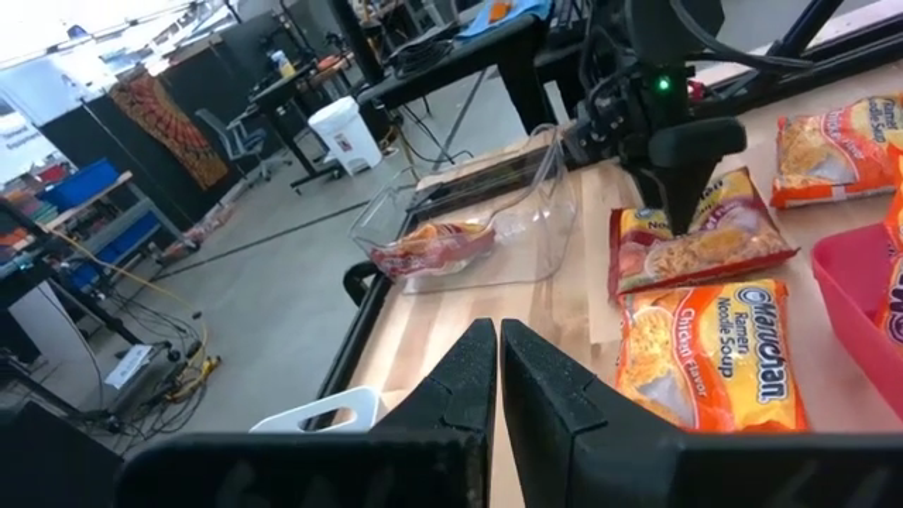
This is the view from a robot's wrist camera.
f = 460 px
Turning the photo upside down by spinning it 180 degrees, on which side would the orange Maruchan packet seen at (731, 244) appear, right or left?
Left
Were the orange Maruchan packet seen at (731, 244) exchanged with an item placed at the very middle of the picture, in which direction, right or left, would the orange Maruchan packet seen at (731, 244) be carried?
Left
